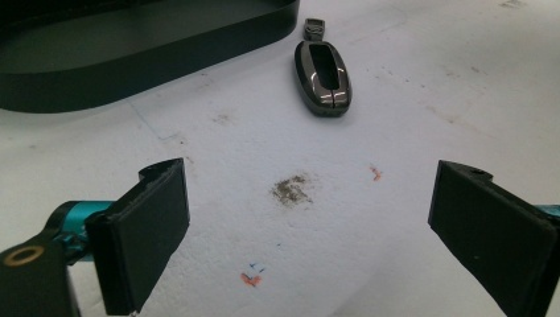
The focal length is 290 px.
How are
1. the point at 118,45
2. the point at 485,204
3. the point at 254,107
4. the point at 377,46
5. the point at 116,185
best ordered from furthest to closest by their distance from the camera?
the point at 377,46 → the point at 118,45 → the point at 254,107 → the point at 116,185 → the point at 485,204

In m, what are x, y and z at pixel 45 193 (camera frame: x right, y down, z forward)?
(-0.126, 0.019, 0.153)

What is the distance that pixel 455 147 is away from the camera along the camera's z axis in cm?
20.5

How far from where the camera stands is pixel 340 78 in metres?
0.217

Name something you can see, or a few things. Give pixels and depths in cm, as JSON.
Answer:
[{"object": "fob", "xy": [322, 75], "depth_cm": 22.2}, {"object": "tray", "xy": [131, 73], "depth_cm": 19.9}]

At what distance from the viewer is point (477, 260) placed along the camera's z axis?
3.04 inches

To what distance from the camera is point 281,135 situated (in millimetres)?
197

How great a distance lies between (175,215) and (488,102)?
0.899 feet

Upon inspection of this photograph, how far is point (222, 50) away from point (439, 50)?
22.7cm

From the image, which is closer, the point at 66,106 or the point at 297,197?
the point at 297,197

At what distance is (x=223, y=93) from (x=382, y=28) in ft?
0.701

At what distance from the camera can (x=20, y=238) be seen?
0.136 meters

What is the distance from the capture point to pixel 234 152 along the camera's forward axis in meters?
0.183

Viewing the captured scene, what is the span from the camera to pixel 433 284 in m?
0.140

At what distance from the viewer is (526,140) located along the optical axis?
0.218 metres

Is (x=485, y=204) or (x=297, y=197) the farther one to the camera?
(x=297, y=197)

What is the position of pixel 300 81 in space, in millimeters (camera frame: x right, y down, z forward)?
(16, -60, 221)

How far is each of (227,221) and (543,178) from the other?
211 mm
